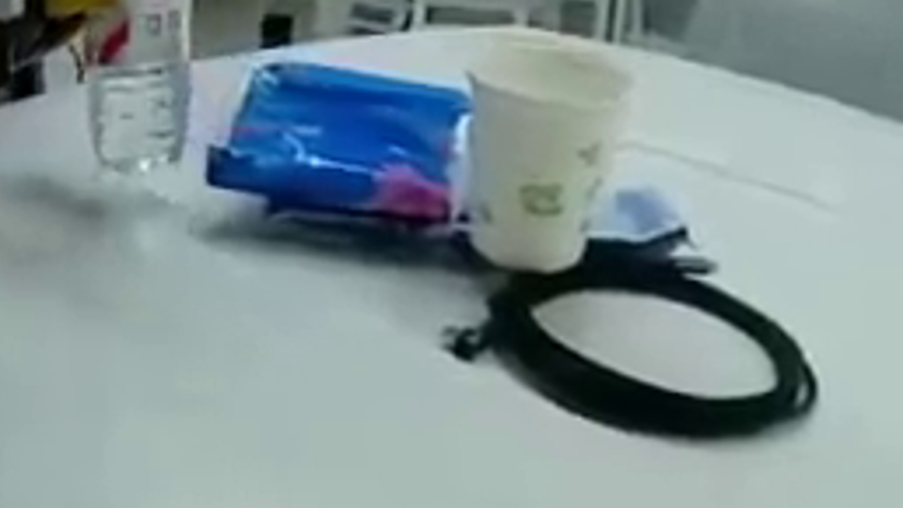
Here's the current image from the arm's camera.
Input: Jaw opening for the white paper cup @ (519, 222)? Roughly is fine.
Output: approx. 2 in
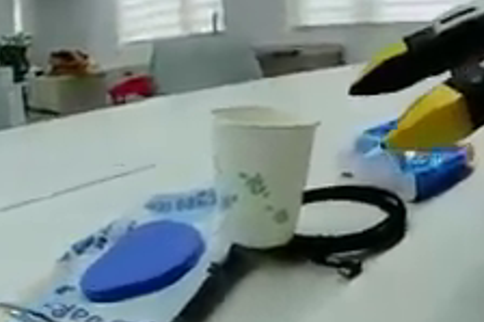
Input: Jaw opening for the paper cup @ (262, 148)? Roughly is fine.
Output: approx. 2 in
